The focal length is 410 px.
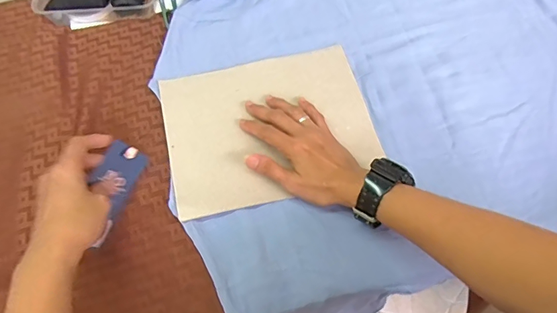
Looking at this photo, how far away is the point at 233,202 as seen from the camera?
0.472 metres

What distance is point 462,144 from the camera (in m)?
0.507

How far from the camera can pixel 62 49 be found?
22.87 inches

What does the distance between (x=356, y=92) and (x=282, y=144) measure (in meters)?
0.138

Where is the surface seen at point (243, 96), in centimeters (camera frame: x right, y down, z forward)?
(-4.6, -7.9, 54.0)

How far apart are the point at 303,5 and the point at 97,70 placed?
0.308 meters

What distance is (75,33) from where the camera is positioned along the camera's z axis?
60.4 centimetres

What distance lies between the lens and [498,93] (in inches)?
21.14

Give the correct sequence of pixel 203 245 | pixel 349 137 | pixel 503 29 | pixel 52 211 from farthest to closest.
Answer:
1. pixel 503 29
2. pixel 349 137
3. pixel 203 245
4. pixel 52 211

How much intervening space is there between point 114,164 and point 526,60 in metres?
0.548

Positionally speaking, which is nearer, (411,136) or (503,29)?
(411,136)

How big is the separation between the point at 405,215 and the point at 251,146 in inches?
8.02

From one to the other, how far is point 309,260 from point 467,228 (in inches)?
6.61

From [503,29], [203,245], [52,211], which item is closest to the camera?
[52,211]

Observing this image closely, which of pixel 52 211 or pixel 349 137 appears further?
pixel 349 137

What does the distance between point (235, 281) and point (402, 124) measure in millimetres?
277

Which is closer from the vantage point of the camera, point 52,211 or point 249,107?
point 52,211

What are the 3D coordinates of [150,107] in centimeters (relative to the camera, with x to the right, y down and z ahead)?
(-16.8, -6.4, 54.3)

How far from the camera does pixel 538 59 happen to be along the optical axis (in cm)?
55.7

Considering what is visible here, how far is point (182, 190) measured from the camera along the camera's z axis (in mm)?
474

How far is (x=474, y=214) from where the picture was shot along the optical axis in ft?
1.154

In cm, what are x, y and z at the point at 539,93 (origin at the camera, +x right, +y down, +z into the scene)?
(33.7, -8.2, 53.3)

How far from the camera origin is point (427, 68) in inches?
21.87
